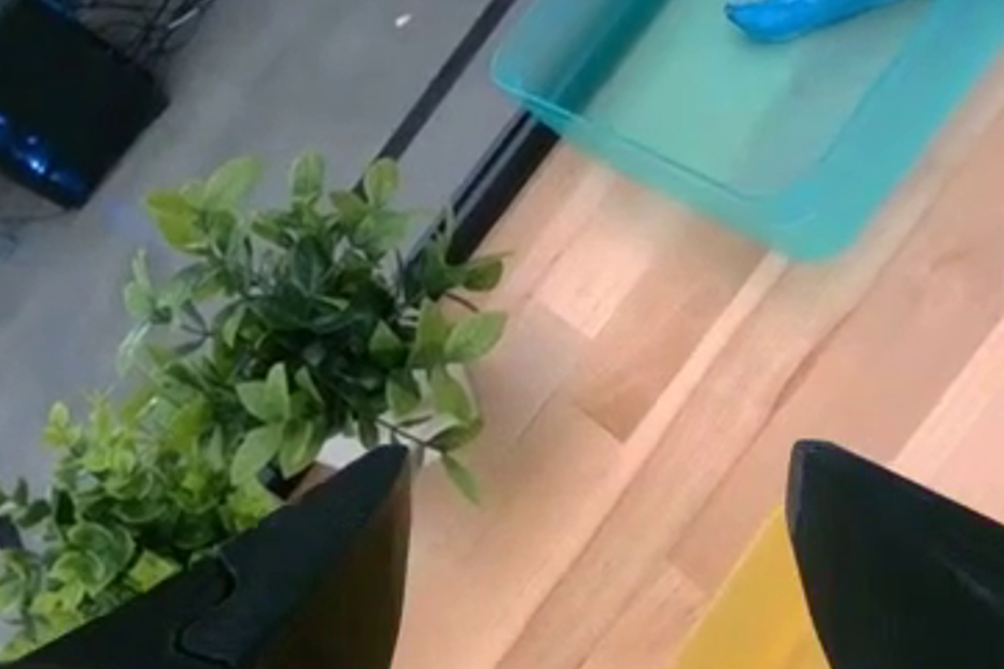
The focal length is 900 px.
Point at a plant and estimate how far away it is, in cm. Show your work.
Pixel: (298, 345)
Opposite edges: (130, 313), (499, 331)
Apparent size = sqrt((499 - 130)**2 + (331 - 313)**2) = 369 px
Real size ~ 14.6 cm
Distance from the camera = focal length * real size / apparent size = 900 * 14.6 / 369 = 35.6 cm
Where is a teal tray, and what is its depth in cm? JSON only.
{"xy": [777, 134], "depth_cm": 41.2}
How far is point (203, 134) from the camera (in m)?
2.635
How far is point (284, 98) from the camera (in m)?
2.464
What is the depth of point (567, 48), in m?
0.462
